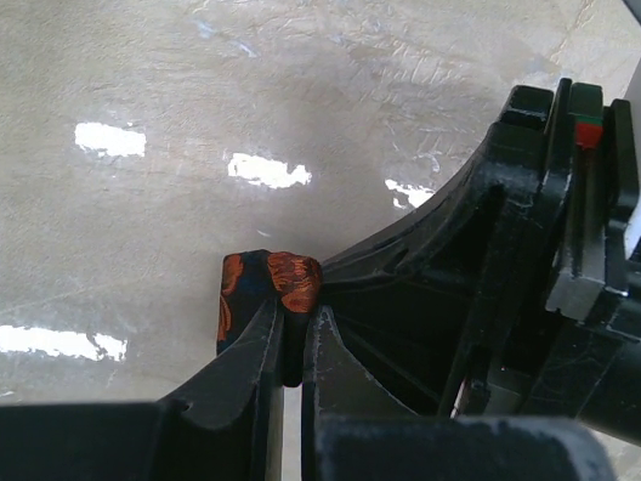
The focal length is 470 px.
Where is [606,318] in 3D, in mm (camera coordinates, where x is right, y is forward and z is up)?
(47, 77, -13)

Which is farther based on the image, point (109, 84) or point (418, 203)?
point (418, 203)

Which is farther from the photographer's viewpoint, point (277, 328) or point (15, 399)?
point (15, 399)

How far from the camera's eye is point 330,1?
7.79 inches

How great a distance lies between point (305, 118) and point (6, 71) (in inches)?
4.37

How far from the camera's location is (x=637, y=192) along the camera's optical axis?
83mm

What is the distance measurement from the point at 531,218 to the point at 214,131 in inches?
5.27

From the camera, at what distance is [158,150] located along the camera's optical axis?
184 millimetres

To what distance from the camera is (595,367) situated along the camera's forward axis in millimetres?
91

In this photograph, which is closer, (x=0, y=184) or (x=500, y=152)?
(x=500, y=152)

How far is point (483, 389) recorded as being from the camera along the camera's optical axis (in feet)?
0.365

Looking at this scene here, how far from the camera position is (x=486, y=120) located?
0.220 metres

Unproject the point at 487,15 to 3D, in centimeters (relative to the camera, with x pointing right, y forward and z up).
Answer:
(7.8, 21.7, 10.5)

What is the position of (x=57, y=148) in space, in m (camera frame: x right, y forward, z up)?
(-0.097, 0.175, 0.034)

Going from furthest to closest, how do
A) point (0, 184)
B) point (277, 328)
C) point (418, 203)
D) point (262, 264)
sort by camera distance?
1. point (418, 203)
2. point (0, 184)
3. point (262, 264)
4. point (277, 328)

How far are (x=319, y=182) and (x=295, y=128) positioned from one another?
2.5cm

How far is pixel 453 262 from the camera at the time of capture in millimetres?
113

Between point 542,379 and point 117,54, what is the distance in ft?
0.582

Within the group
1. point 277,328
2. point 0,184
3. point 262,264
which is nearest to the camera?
point 277,328

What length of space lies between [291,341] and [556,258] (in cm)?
6.9

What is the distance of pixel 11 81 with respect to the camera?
0.170 meters

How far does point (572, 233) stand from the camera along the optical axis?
0.085 m

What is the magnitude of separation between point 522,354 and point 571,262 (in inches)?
1.59
